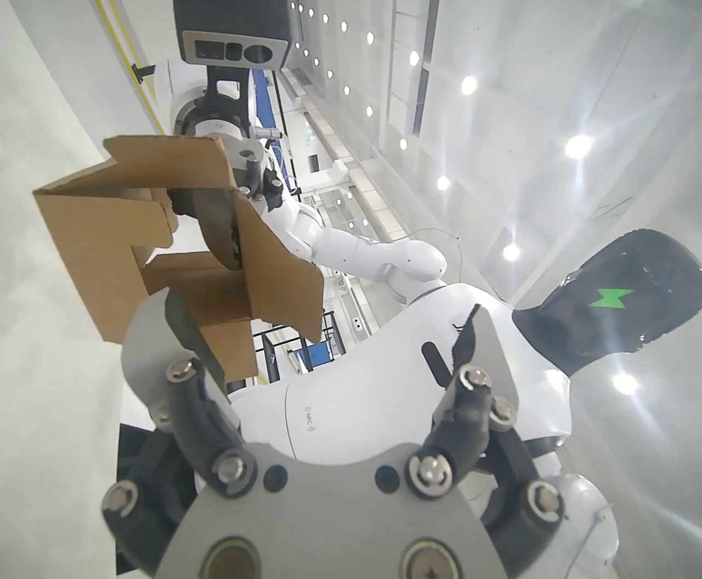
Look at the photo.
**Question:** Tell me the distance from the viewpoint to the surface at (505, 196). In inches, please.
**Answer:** 140.9 in

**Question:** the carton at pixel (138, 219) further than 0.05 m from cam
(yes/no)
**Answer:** yes

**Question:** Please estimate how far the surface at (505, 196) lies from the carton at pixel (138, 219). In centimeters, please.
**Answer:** 447.3 cm

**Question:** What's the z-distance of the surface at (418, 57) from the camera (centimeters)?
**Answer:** 387.7 cm

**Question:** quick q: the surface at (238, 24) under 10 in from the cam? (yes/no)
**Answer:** yes

